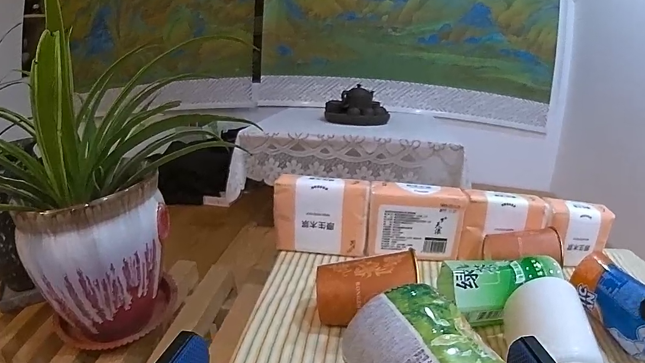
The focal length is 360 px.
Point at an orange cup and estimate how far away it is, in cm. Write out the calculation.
Pixel: (363, 286)
Opposite edges: (316, 298), (417, 280)
Span in the image = √((417 - 316)² + (298 - 280)²) = 103 px
True span ≈ 8.6 cm
Depth = focal length · true span / span in the image = 360 · 8.6 / 103 = 30.1 cm
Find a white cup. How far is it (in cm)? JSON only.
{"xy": [552, 321], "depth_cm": 23.7}
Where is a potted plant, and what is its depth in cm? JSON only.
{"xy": [91, 262], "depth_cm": 22.9}
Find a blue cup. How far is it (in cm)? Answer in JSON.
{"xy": [618, 304], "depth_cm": 29.5}
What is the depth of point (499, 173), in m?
1.823
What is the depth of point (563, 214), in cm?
41.8
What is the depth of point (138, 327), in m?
0.298
